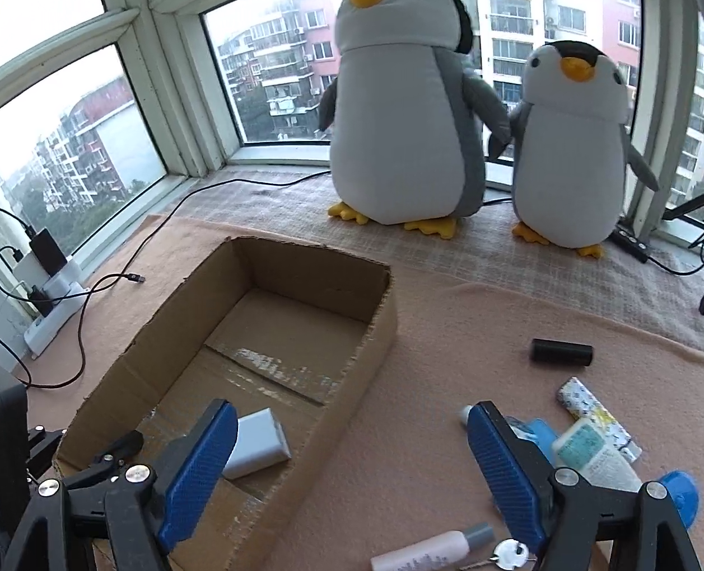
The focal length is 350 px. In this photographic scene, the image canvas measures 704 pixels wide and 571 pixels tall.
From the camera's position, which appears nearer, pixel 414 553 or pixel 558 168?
pixel 414 553

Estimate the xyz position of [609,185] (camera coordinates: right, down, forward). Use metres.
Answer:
(0.238, -0.098, 0.247)

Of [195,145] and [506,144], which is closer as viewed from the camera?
[506,144]

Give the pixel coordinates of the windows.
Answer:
[512, 16]

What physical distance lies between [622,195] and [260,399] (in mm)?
379

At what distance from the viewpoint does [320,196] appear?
0.462m

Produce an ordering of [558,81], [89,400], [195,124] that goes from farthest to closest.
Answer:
1. [195,124]
2. [558,81]
3. [89,400]

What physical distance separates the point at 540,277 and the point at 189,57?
622 mm

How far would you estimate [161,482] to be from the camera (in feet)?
0.210

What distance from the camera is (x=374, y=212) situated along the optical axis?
37.3cm

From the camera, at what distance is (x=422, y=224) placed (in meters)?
0.366

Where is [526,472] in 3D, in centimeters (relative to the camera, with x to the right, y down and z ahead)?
(4.3, 4.5, 6.8)

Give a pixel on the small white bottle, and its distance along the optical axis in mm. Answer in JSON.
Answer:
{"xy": [425, 558], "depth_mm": 140}

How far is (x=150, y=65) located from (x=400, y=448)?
0.669 m

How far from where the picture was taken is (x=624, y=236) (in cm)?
30.5

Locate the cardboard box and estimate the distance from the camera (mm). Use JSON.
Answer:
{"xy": [350, 371], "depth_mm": 187}

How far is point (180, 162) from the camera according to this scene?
582 millimetres

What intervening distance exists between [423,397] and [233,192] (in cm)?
44.7

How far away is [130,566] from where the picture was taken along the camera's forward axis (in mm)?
37

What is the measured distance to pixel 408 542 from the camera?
16.3 centimetres
